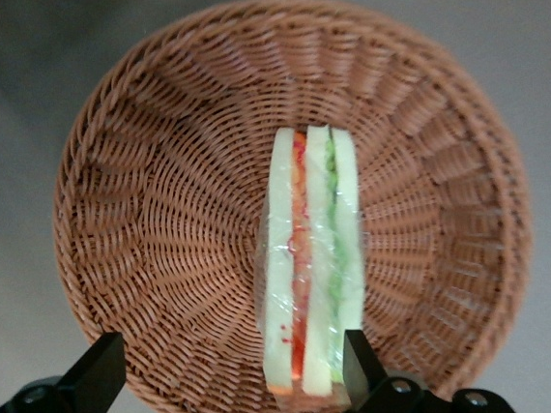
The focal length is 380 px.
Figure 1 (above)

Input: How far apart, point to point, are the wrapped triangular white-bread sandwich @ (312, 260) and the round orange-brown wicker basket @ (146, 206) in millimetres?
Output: About 150 millimeters
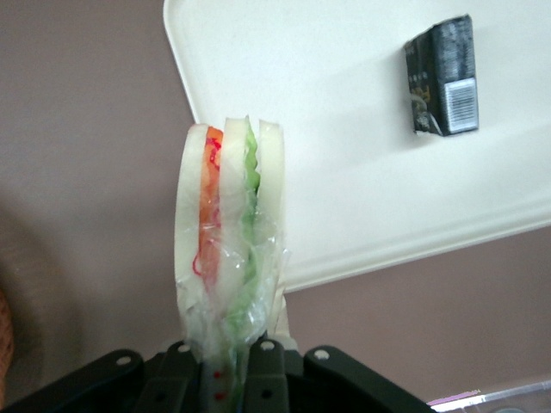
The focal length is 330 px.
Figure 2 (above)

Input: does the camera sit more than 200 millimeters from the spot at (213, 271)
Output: No
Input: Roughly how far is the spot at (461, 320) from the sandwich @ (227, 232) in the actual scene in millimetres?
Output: About 301 millimeters
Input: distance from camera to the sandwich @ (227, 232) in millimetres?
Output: About 130 millimeters
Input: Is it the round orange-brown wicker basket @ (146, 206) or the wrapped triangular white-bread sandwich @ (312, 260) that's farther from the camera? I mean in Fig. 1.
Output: The round orange-brown wicker basket
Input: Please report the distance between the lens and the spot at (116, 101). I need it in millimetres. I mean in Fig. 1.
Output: About 221 millimeters
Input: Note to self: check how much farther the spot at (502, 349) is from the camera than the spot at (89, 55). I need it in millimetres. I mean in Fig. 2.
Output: About 68 millimeters
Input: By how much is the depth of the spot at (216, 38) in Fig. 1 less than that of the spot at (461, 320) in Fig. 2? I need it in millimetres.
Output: 114 millimeters
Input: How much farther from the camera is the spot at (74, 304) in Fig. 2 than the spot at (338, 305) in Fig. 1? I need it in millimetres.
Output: 147 millimeters
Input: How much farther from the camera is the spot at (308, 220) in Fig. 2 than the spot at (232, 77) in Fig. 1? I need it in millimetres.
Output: 55 millimeters
